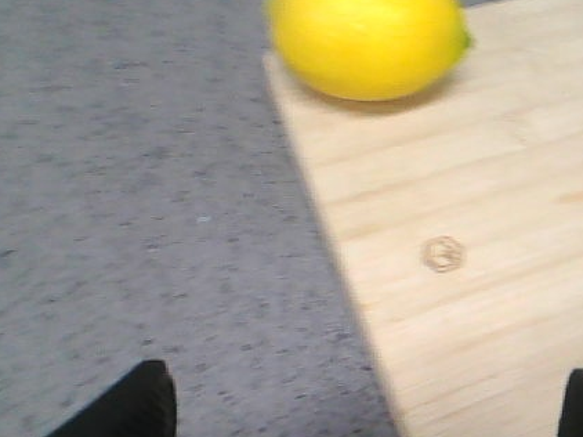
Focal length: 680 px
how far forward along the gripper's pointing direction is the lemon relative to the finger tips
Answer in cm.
18.5 cm.

